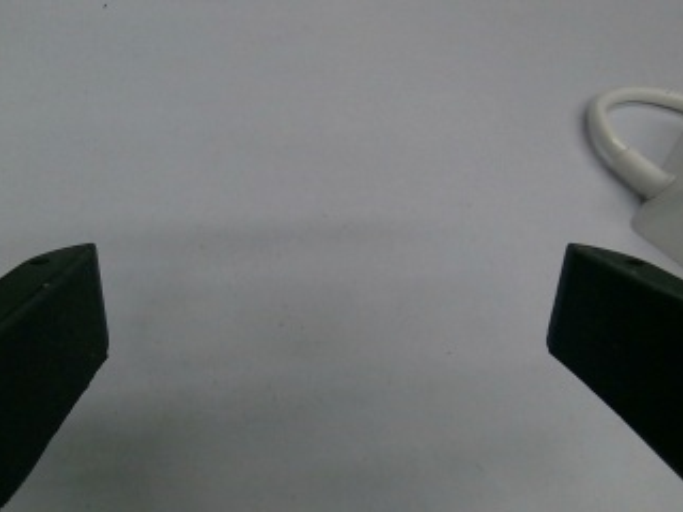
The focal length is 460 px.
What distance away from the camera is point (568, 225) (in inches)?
7.42

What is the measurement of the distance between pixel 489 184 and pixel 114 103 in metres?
0.14

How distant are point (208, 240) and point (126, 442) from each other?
0.204 feet

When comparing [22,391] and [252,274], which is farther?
[252,274]

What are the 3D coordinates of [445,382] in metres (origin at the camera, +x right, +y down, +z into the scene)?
(0.030, 0.038, 0.141)

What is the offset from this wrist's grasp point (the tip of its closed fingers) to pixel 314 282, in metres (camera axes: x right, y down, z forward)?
(-0.007, 0.001, 0.031)

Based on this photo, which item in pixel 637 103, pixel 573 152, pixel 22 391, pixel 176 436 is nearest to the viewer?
pixel 22 391

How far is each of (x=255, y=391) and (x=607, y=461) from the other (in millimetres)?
105

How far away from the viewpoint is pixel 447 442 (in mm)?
132

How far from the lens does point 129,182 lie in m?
0.14

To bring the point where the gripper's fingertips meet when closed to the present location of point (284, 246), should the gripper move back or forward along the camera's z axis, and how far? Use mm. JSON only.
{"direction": "forward", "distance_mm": 35}

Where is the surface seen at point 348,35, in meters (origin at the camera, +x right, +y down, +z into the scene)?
(0.003, -0.101, 0.212)

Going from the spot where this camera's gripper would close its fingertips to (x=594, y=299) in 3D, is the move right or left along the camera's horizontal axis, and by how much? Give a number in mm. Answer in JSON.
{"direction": "right", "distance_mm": 47}

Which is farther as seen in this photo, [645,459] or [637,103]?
[637,103]

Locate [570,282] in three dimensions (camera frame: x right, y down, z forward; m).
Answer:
(0.043, 0.005, 0.092)

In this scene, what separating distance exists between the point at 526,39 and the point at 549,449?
20.3cm

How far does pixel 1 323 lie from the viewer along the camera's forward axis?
58mm

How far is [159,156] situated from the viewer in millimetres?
153

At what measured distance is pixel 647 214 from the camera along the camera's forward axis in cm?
19.3

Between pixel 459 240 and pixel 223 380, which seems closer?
pixel 223 380

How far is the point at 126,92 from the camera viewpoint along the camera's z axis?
162 mm

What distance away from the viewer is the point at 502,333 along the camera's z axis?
0.15 m

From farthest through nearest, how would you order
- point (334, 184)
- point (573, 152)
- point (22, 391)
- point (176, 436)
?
point (573, 152), point (334, 184), point (176, 436), point (22, 391)

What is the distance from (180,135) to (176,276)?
5.6cm

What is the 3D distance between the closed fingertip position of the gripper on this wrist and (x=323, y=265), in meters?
0.04

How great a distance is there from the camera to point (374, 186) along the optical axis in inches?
6.74

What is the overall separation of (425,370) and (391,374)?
0.01 metres
